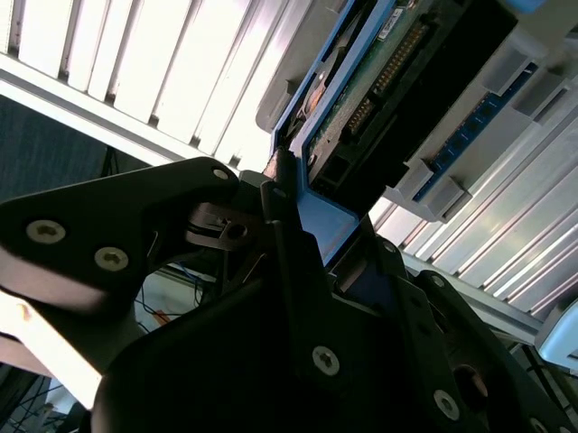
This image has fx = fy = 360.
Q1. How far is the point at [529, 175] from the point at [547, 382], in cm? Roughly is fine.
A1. It comes to 155 centimeters.

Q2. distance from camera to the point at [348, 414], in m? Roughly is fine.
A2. 0.06 meters or so.

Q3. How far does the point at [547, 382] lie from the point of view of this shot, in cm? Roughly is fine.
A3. Approximately 143 centimeters.

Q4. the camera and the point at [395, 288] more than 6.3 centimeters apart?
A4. yes

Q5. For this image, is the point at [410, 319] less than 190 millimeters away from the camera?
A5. yes

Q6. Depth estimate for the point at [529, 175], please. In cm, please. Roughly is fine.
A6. Roughly 34 centimeters from the viewpoint.

